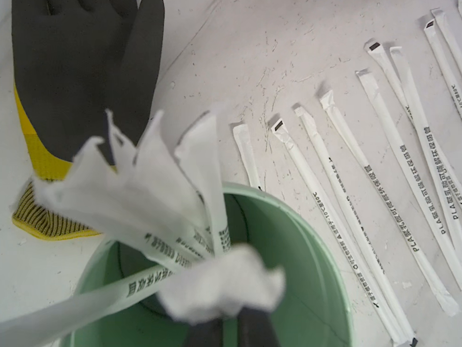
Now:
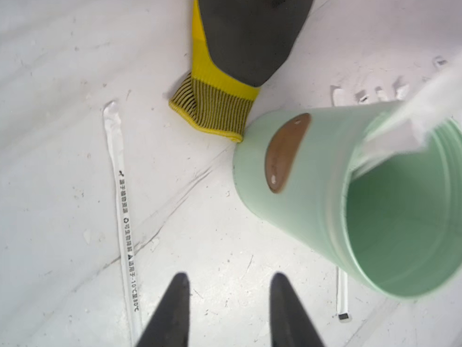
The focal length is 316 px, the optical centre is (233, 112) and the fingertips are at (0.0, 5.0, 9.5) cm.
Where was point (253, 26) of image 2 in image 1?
[103, 92]
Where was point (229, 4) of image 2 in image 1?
[61, 80]
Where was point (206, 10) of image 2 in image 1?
[28, 99]
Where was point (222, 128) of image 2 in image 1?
[81, 228]
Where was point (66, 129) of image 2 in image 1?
out of view
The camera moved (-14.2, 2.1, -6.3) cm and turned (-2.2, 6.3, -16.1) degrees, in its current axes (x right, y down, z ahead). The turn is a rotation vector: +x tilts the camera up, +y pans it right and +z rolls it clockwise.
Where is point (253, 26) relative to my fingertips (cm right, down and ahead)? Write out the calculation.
In image 1: (103, 92)
Lens distortion: small
With the camera's turn undone = (103, 92) rotated by (2.2, -6.3, 16.1) degrees = (73, 36)
Shift in x = 73 - 253 = -180 px
Pixels from centre = 73 - 233 = -160 px
Depth = (focal length * move right - pixels from centre * move ahead) / shift = (316 * (-14.2) - (-160) * (-6.3)) / (-180) = (-4487.2 - 1008) / (-180) = -5495.2 / (-180) = 30.5 cm
Right of the camera ≈ 2.0 cm
Down from the camera ≈ -7.7 cm
From the fingertips = (right, down, depth) - fingertips = (2.0, -7.7, 30.5) - (0.0, 5.0, 9.5) = (2.0, -12.7, 21.0) cm
Would the fingertips close on that exact spot? no
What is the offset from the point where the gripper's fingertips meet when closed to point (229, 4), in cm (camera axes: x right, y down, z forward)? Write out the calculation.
In image 1: (61, 80)
Lens distortion: small
With the camera's turn undone = (61, 80) rotated by (2.2, -6.3, 16.1) degrees = (31, 10)
Shift in x = 31 - 229 = -198 px
Pixels from centre = 31 - 233 = -202 px
Depth = (focal length * move right - pixels from centre * move ahead) / shift = (316 * (-14.2) - (-202) * (-6.3)) / (-198) = (-4487.2 - 1272.6) / (-198) = -5759.8 / (-198) = 29.1 cm
Right of the camera ≈ -0.4 cm
Down from the camera ≈ -9.3 cm
From the fingertips = (right, down, depth) - fingertips = (-0.4, -9.3, 29.1) - (0.0, 5.0, 9.5) = (-0.4, -14.3, 19.6) cm
Would the fingertips close on that exact spot? no
